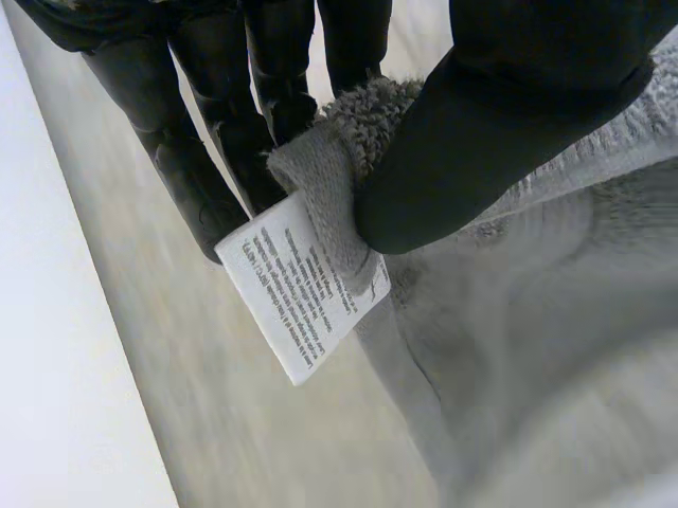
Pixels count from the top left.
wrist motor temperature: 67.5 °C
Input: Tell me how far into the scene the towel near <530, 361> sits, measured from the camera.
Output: Approx. 56.9 cm.
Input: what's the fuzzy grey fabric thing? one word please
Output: towel
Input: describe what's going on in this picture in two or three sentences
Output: a black robotic hand is pinching the edge of a grey towel, with a white printed tag sticking out from its hem. the towel hangs off to the right over a pale, blurry beige surface. there's a plain white area along the left side.
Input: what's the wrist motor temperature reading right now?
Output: it's 67.5 °c
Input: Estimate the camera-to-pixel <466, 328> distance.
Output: Approx. 57.8 cm.
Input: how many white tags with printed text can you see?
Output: there's one white tag with printed text.
